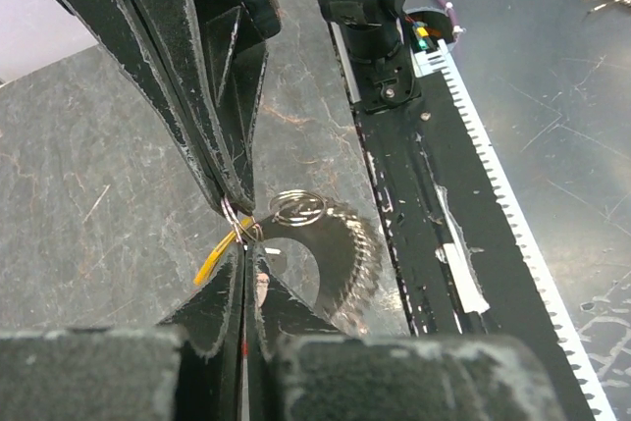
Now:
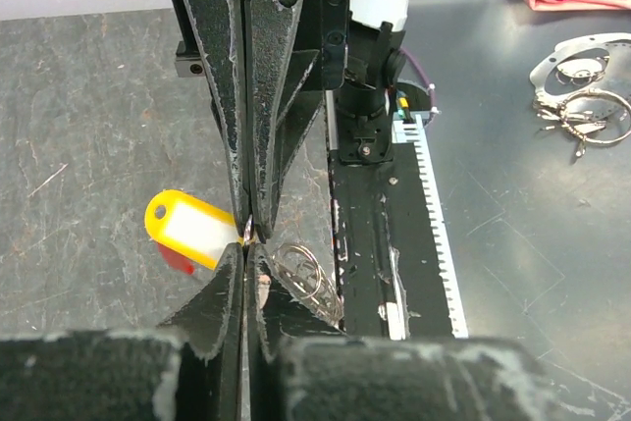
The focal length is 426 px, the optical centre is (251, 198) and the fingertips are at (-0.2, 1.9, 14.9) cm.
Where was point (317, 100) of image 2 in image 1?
[261, 53]
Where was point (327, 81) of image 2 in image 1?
[265, 30]
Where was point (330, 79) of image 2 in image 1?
[268, 27]
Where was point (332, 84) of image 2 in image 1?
[271, 31]
